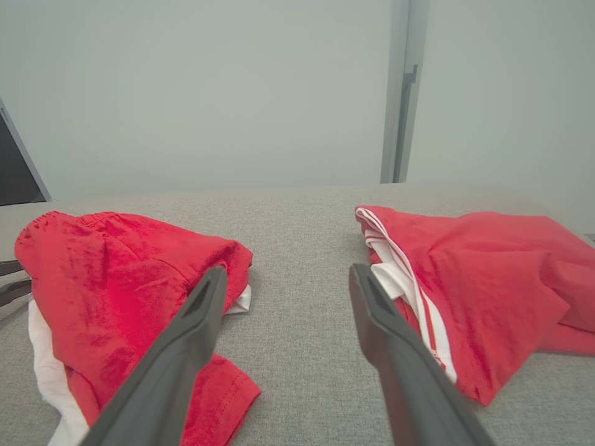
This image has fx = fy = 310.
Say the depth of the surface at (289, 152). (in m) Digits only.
0.785
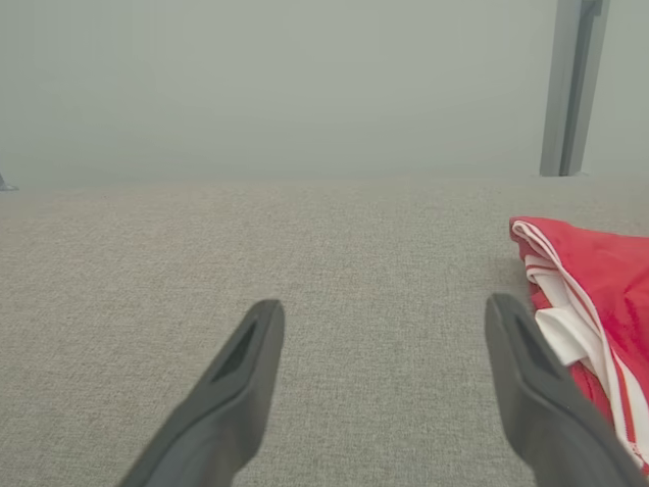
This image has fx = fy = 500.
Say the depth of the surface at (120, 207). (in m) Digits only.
0.505
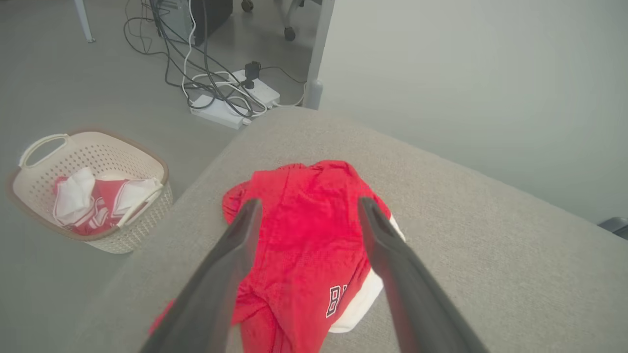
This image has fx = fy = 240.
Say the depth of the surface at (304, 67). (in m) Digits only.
1.296
